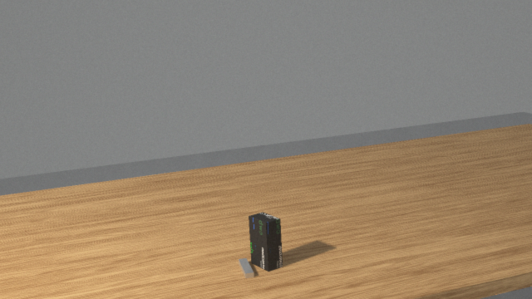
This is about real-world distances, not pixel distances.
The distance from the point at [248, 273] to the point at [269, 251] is 5.5 centimeters.
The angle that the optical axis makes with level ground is 13°.
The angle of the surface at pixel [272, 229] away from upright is 0°.
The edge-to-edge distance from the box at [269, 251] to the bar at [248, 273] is 0.7 centimeters.
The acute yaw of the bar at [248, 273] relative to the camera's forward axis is 12°.
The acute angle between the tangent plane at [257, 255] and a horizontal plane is 90°.
